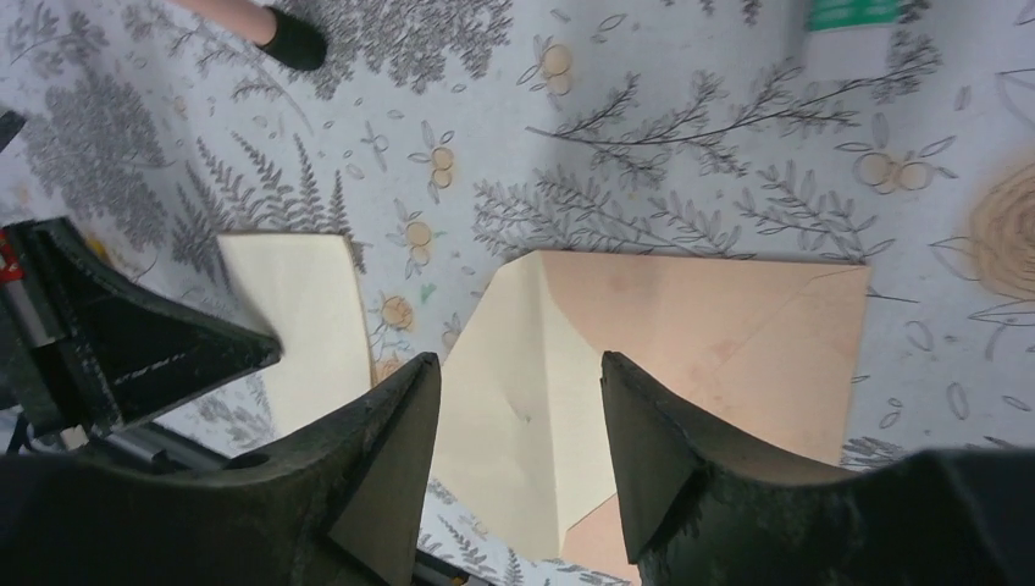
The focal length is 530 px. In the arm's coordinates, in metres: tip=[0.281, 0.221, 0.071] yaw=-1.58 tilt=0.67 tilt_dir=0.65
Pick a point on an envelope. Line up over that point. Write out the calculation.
Envelope: pixel (742, 329)
Where the gripper would land: (595, 292)
Gap right in the picture ≈ 0.054 m
Gap up in the picture ≈ -0.006 m
Picture right, in the arm's axes = (cos(yaw), sin(yaw)) = (cos(-1.58), sin(-1.58)) = (-0.009, -1.000)
Picture up, in the arm's axes = (-sin(yaw), cos(yaw)) = (1.000, -0.009)
Move = gap right * picture right + gap up * picture up = 0.054 * (-0.009, -1.000) + (-0.006) * (1.000, -0.009) = (-0.006, -0.054) m
Goal = tip + move = (0.281, 0.221) + (-0.006, -0.054) = (0.275, 0.167) m
Length of the move = sqrt((-0.006)^2 + (-0.054)^2) = 0.054 m
Lined up before moving (within 0.02 m)? 0.054 >= 0.02, so no
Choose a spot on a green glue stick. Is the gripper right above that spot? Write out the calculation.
Green glue stick: pixel (861, 36)
Where the gripper would land: (595, 292)
Gap right in the picture ≈ 0.074 m
Gap up in the picture ≈ 0.086 m
Picture right, in the arm's axes = (cos(yaw), sin(yaw)) = (cos(-1.58), sin(-1.58)) = (-0.009, -1.000)
Picture up, in the arm's axes = (-sin(yaw), cos(yaw)) = (1.000, -0.009)
Move = gap right * picture right + gap up * picture up = 0.074 * (-0.009, -1.000) + 0.086 * (1.000, -0.009) = (0.085, -0.075) m
Goal = tip + move = (0.281, 0.221) + (0.085, -0.075) = (0.366, 0.146) m
Length of the move = sqrt(0.085^2 + (-0.075)^2) = 0.113 m
Lined up (within 0.02 m)? 0.113 >= 0.02, so no
